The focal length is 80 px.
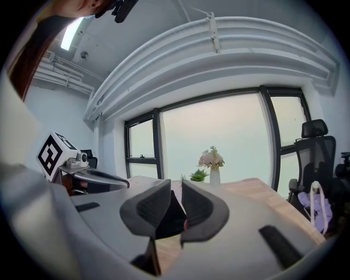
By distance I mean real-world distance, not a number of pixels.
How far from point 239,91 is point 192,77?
69.0cm

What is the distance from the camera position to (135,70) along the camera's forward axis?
74.2cm

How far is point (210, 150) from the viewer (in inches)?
21.46

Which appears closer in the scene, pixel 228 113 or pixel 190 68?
pixel 190 68

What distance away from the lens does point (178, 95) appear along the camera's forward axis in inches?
42.48

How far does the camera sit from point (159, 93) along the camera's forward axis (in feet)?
3.438

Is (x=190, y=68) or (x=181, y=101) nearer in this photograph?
(x=190, y=68)

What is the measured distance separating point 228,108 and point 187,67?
0.767m

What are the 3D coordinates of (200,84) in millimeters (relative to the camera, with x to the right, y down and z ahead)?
(270, -649, 847)

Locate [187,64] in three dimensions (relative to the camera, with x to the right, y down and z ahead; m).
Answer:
(0.131, -0.901, 0.778)

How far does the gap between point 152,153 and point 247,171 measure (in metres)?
1.498

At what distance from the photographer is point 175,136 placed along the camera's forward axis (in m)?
1.305

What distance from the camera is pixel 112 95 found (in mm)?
1083

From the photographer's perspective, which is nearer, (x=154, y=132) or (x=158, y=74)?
(x=158, y=74)

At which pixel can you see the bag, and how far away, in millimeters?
(171, 216), 326 millimeters

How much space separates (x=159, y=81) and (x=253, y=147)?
5.127 feet

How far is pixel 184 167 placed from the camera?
1226 millimetres

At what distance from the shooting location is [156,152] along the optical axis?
1317mm
